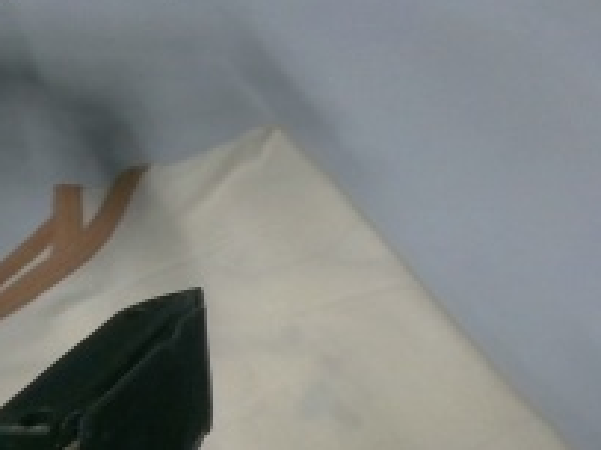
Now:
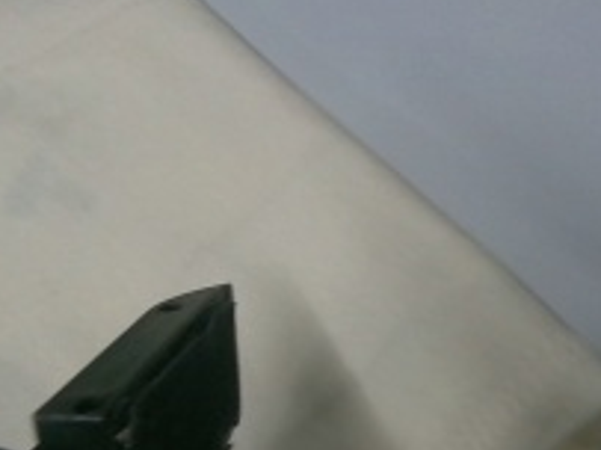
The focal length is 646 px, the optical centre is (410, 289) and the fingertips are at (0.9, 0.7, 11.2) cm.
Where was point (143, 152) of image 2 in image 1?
[393, 394]
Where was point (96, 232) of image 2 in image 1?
[362, 444]
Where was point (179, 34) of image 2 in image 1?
[417, 315]
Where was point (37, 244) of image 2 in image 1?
[322, 445]
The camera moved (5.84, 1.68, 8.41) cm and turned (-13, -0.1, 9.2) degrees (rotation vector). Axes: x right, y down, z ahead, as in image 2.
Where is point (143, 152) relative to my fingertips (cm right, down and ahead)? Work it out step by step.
Same point in image 1: (393, 394)
Lens distortion: small
With the camera's turn undone = (393, 394) rotated by (13, 0.1, -9.2) degrees = (399, 248)
Shift in x = 399 − 143 = 256 px
Pixels from centre = 399 − 410 = -11 px
Depth = (focal length × move right − pixels from centre × move ahead) / shift = (646 × 5.84 − (-11) × 8.41) / 256 = (3772.64 − (-92.51)) / 256 = 3865.15 / 256 = 15.1 cm
Right of the camera = (x − centre x) × depth / focal length = (143 − 410) × 15.1 / 646 = -6.2 cm
Down from the camera = (y − centre y) × depth / focal length = (152 − 289) × 15.1 / 646 = -3.2 cm
Offset = (right, down, depth) − fingertips = (-6.2, -3.2, 15.1) − (0.9, 0.7, 11.2) = (-7.1, -3.9, 3.9) cm
Would closing now pinch that exact spot? no
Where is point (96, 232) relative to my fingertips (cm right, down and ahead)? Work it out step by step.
Same point in image 1: (362, 444)
Lens distortion: small
With the camera's turn undone = (362, 444) rotated by (13, 0.1, -9.2) degrees = (378, 301)
Shift in x = 378 − 96 = 282 px
Pixels from centre = 378 − 410 = -32 px
Depth = (focal length × move right − pixels from centre × move ahead) / shift = (646 × 5.84 − (-32) × 8.41) / 282 = (3772.64 − (-269.12)) / 282 = 4041.76 / 282 = 14.3 cm
Right of the camera = (x − centre x) × depth / focal length = (96 − 410) × 14.3 / 646 = -7.0 cm
Down from the camera = (y − centre y) × depth / focal length = (232 − 289) × 14.3 / 646 = -1.3 cm
Offset = (right, down, depth) − fingertips = (-7.0, -1.3, 14.3) − (0.9, 0.7, 11.2) = (-7.9, -2.0, 3.1) cm
Would closing now pinch that exact spot? no
